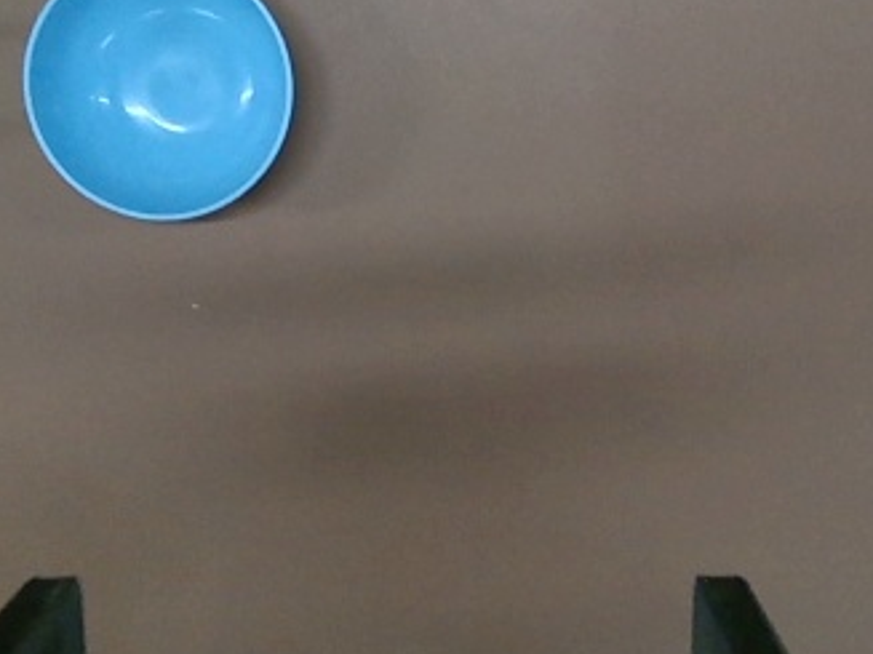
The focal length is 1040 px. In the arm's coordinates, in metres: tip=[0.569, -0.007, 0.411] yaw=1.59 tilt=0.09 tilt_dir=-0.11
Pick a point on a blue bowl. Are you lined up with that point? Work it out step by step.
Blue bowl: at (158, 81)
Spot straight below the gripper: (447, 187)
Gap right in the picture: about -0.153 m
Gap up in the picture: about 0.063 m
Picture right, in the arm's axes = (cos(yaw), sin(yaw)) = (cos(1.59), sin(1.59)) = (-0.019, 1.000)
Picture up, in the arm's axes = (-sin(yaw), cos(yaw)) = (-1.000, -0.019)
Move = gap right * picture right + gap up * picture up = -0.153 * (-0.019, 1.000) + 0.063 * (-1.000, -0.019) = (-0.060, -0.154) m
Target = tip + move = (0.569, -0.007) + (-0.060, -0.154) = (0.509, -0.161) m
Distance to move = sqrt((-0.060)^2 + (-0.154)^2) = 0.165 m
Lined up (within 0.02 m)? 0.165 >= 0.02, so no
